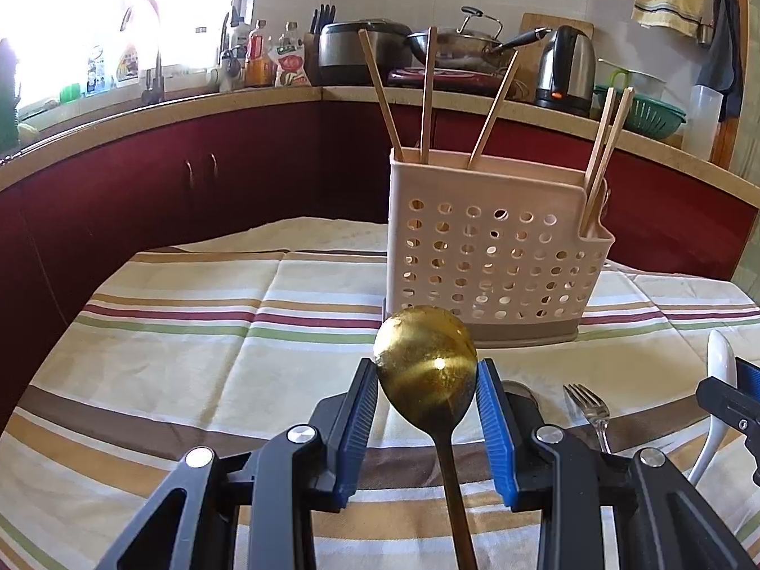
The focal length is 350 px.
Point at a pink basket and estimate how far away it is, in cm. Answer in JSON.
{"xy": [485, 244], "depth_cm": 23.7}
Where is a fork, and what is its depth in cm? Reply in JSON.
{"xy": [582, 396], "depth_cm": 24.2}
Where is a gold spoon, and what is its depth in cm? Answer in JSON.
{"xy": [426, 356], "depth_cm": 11.5}
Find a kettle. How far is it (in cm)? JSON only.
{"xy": [567, 68], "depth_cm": 63.8}
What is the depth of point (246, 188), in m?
0.715
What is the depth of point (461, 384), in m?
0.113
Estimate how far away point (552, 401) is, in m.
0.239
